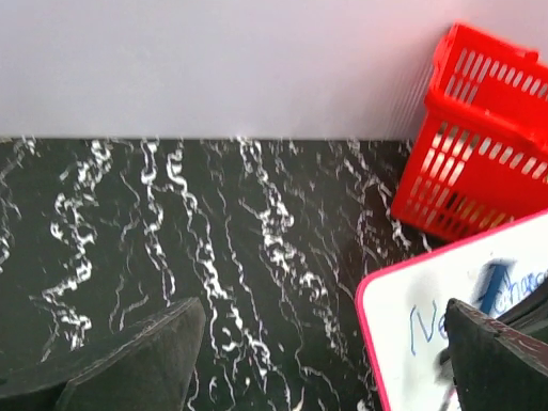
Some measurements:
Tell the distance of the fingers tips to the board at (402, 299). Give it in mm. No need to be exact. Answer: roughly 258 mm
